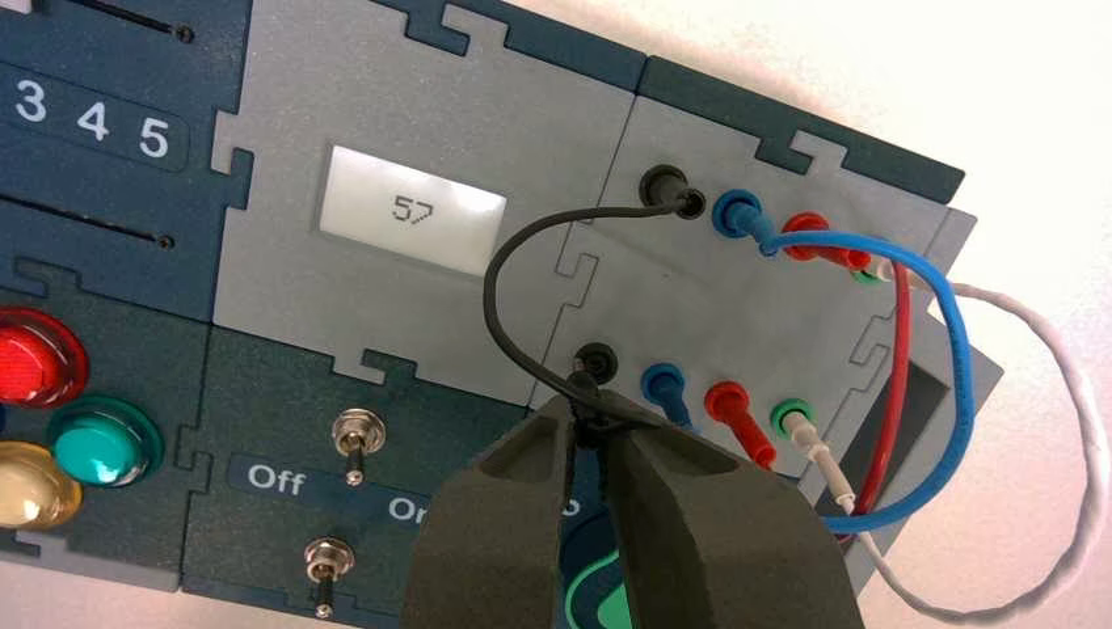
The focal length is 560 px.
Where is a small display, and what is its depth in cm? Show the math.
Location: (403, 210)
Edges: (327, 187), (495, 237)
Size in the image = sqrt((495 - 327)^2 + (237 - 187)^2) = 175 px
Actual size ≈ 4.9 cm
Distance from the camera = focal length * actual size / size in the image = 560 * 4.9 / 175 = 15.7 cm
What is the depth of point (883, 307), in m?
0.173
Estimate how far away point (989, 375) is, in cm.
18.2
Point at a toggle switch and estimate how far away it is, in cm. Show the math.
Location: (357, 426)
Edges: (339, 451), (384, 437)
Size in the image = sqrt((384 - 339)^2 + (451 - 437)^2) = 47 px
Actual size ≈ 1.4 cm
Distance from the camera = focal length * actual size / size in the image = 560 * 1.4 / 47 = 16.7 cm
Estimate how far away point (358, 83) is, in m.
0.145
